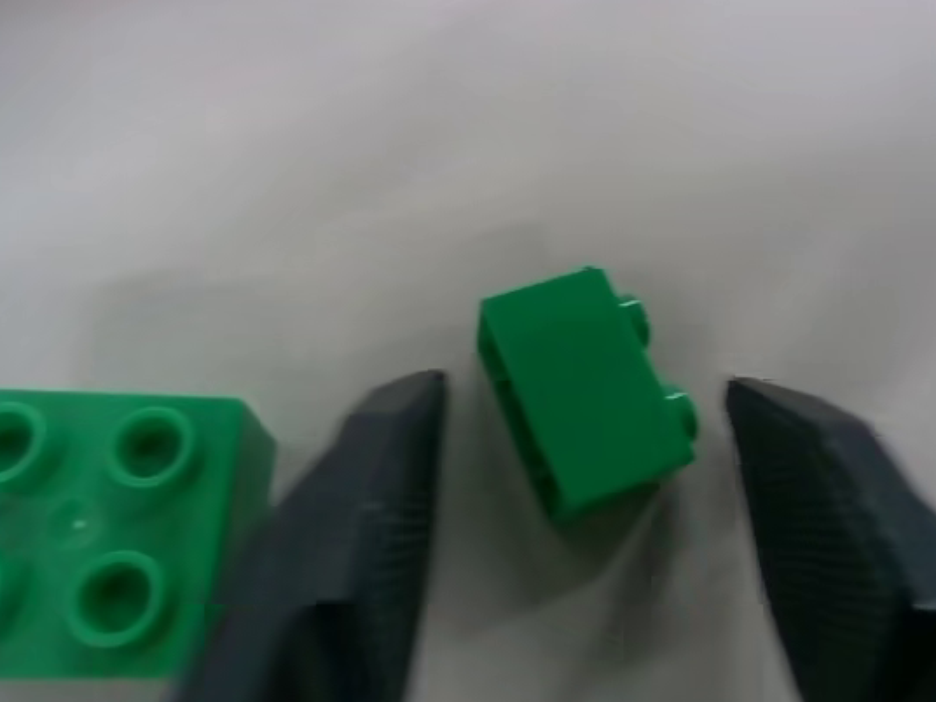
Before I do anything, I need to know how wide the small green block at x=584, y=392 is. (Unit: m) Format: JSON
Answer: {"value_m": 0.022}
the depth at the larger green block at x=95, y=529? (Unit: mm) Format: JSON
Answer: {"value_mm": 77}
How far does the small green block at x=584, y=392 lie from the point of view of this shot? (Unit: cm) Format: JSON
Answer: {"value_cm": 9.3}
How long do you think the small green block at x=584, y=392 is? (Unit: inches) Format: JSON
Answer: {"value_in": 1.3}
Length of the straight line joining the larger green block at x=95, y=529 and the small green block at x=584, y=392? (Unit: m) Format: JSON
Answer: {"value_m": 0.060}
